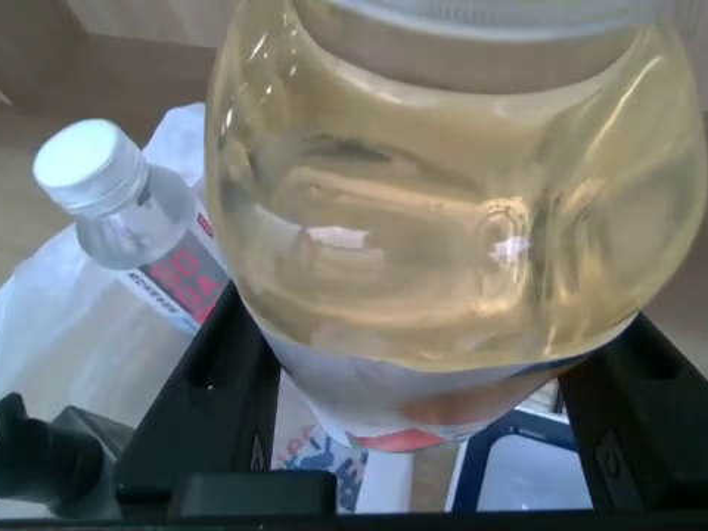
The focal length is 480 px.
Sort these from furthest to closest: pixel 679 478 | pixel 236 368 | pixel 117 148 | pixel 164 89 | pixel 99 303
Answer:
1. pixel 164 89
2. pixel 99 303
3. pixel 117 148
4. pixel 236 368
5. pixel 679 478

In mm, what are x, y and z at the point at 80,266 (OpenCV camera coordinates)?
(-153, 0, 273)

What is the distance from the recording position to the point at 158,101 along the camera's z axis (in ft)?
1.67

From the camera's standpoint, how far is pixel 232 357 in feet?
0.28

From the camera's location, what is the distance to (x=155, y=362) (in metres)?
0.36

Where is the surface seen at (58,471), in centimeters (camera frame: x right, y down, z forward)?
(-12.4, 8.7, 20.4)

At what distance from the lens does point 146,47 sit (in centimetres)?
55.9

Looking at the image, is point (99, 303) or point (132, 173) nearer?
point (132, 173)

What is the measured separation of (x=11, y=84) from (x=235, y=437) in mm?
669

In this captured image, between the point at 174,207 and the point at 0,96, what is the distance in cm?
50.3

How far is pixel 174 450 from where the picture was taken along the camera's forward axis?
0.228 ft

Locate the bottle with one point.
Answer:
(456, 220)

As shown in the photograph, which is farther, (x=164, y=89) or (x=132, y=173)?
(x=164, y=89)

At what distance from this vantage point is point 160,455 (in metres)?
0.07

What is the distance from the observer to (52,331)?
0.29 metres

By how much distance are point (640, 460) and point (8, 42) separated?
713 millimetres

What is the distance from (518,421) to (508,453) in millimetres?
17

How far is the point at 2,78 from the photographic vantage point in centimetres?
55.9
